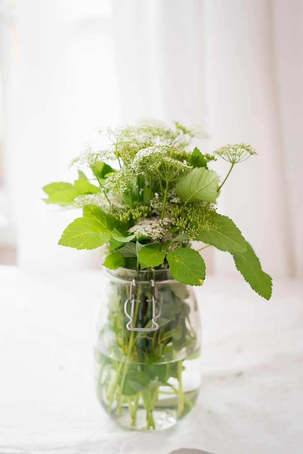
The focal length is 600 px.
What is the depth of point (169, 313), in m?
0.703
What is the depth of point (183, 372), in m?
0.736
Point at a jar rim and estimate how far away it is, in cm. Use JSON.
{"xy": [139, 273], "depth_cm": 70.0}
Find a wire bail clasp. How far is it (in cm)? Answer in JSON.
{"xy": [138, 301], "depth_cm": 69.6}
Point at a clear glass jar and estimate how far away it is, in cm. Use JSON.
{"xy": [148, 353], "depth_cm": 70.0}
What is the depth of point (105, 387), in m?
0.749
